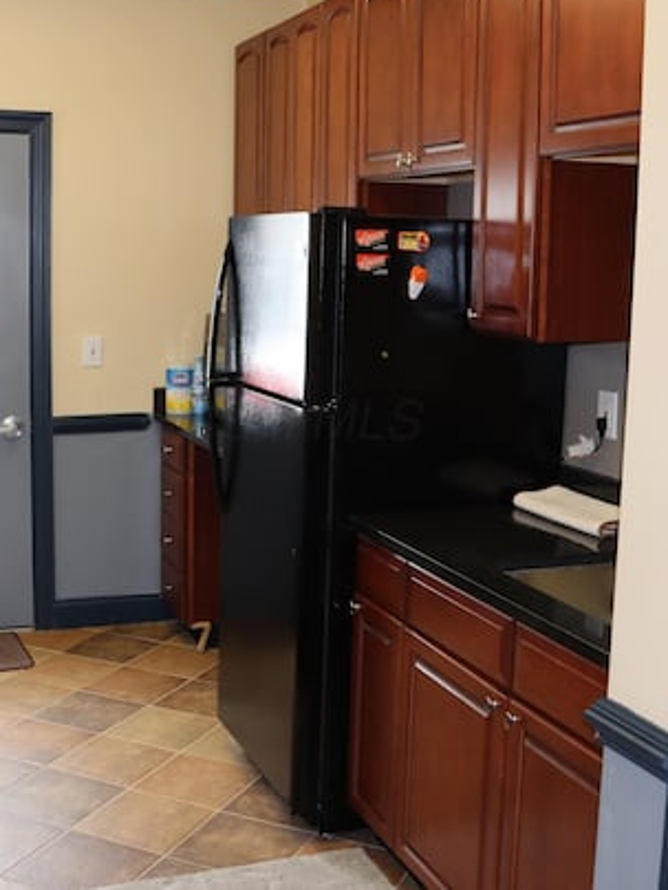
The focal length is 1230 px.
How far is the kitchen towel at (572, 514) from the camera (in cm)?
309.1
